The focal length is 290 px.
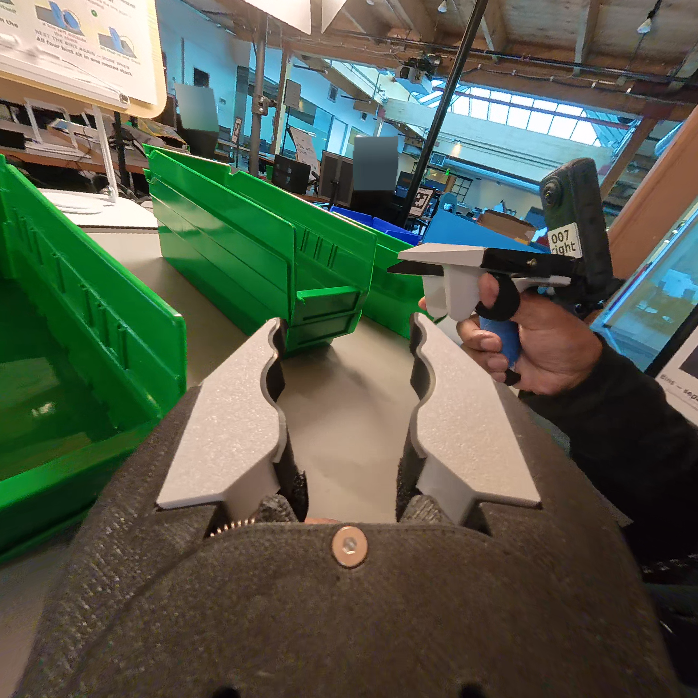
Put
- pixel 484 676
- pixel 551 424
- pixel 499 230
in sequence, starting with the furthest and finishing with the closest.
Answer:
pixel 499 230
pixel 551 424
pixel 484 676

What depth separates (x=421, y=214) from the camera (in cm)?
295.3

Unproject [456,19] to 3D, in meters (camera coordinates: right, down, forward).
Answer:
(1.647, -5.076, 4.506)

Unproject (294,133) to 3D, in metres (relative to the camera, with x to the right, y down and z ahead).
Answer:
(-0.509, -2.004, 2.724)

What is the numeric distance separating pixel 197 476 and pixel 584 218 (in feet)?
1.057

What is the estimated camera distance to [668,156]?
119.2 cm

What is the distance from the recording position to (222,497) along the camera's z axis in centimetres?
6.2

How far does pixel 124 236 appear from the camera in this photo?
42.3 centimetres

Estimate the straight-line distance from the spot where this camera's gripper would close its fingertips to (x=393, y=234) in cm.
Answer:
79.7

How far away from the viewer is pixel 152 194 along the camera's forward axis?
355mm

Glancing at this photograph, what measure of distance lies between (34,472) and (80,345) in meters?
0.116

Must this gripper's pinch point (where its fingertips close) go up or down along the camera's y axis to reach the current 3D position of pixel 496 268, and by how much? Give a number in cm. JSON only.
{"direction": "up", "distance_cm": 4.6}

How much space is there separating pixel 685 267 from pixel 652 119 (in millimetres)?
2378

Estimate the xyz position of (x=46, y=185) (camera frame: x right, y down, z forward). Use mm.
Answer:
(-1297, -700, 1257)

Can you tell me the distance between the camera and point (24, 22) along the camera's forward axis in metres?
0.366

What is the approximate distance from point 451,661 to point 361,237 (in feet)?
0.954

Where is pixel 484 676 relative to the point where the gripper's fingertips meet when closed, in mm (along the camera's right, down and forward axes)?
(17, 58, -114)

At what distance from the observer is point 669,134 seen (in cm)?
402.8

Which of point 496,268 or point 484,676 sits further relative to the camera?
point 496,268

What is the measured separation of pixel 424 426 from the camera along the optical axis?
0.077 meters

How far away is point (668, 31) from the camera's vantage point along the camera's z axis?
3449 millimetres

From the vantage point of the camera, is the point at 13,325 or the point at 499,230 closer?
the point at 13,325

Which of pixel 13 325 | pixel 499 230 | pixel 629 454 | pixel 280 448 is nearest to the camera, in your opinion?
pixel 280 448

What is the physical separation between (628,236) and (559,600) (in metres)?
1.845

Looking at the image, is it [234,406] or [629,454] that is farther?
[629,454]

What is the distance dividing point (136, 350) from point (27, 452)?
0.087 m

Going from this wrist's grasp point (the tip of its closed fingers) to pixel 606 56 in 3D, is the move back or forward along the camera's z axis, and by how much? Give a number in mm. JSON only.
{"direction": "forward", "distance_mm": 4026}
